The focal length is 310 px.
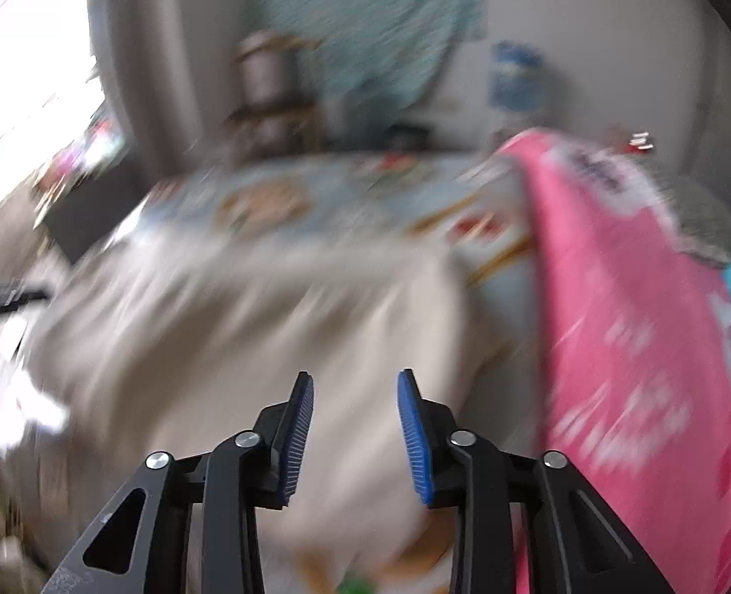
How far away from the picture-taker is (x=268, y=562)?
12.3 centimetres

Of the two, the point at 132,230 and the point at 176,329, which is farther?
the point at 132,230

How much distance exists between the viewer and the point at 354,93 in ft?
4.609

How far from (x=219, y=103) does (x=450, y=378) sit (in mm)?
1812

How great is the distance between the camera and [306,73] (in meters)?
1.448

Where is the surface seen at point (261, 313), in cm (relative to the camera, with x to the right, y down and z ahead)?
(-8.0, 1.3, 22.8)

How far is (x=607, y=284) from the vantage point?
0.775ft

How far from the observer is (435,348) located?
192mm

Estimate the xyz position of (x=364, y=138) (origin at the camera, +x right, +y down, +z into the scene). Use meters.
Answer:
(0.001, -0.919, 1.632)

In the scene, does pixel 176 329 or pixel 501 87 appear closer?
pixel 176 329

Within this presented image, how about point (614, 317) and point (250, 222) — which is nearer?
point (614, 317)

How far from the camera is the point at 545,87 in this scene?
46.95 inches

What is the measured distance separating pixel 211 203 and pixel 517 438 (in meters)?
0.487

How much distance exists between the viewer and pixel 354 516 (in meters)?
0.130

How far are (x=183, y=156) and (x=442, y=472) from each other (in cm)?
192.8

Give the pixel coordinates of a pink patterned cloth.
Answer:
[643, 357]

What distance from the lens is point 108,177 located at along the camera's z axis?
969 millimetres

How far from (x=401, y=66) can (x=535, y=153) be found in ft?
4.521
